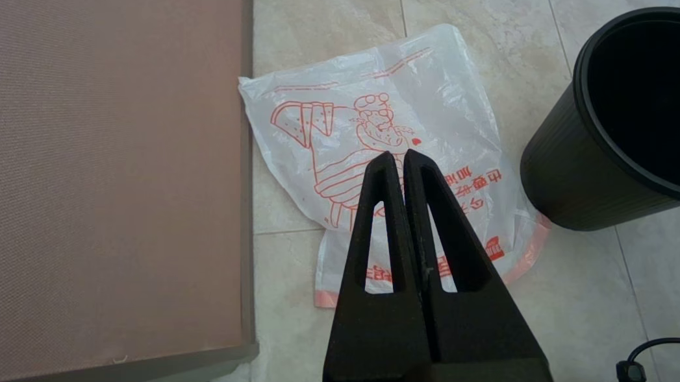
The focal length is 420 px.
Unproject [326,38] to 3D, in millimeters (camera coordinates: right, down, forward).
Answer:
(-26, -297, 813)

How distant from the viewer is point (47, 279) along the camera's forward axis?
0.27 m

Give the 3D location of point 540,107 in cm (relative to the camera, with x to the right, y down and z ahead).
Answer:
(37.5, -15.6, 75.9)

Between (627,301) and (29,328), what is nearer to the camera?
(29,328)

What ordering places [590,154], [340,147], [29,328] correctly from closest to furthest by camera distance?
[29,328]
[590,154]
[340,147]

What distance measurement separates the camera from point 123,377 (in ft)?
1.08

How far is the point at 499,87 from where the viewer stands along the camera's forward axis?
0.77 meters

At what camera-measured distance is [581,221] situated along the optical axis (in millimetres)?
621

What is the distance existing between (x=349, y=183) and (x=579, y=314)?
41.5cm

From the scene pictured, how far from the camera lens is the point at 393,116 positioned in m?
0.74

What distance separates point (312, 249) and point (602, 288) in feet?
1.54

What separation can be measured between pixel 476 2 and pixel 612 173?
524 millimetres

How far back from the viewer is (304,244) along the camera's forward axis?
68.3 cm

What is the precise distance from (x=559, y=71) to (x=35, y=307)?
33.80 inches

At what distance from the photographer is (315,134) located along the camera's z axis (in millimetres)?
664

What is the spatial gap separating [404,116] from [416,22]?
0.741 ft

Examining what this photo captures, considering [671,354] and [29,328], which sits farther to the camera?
[671,354]

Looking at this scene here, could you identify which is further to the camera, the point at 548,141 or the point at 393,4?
the point at 393,4

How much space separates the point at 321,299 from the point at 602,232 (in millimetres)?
474

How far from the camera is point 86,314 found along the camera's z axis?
0.986ft

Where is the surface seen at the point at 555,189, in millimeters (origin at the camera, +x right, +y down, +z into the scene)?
(315, -3, 594)

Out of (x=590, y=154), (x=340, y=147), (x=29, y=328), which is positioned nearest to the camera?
(x=29, y=328)

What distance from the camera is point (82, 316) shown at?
29.6cm
